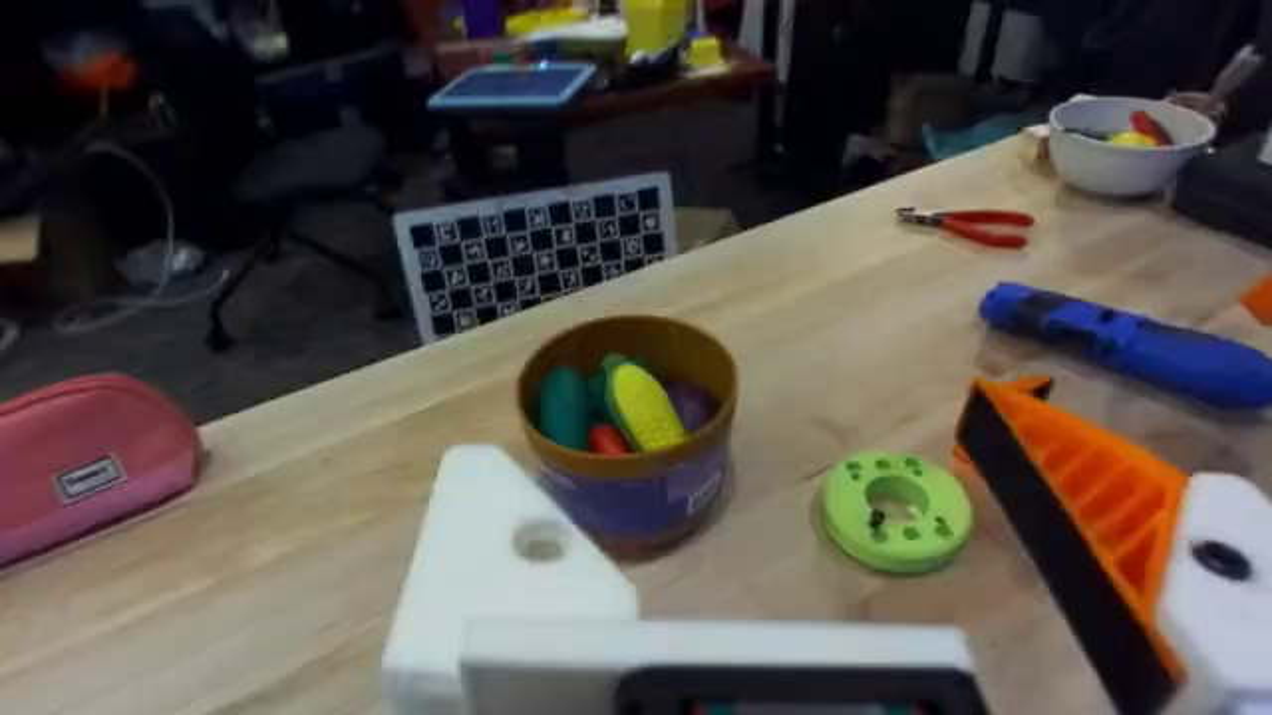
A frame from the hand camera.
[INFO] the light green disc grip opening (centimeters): 9
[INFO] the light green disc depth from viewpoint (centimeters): 48
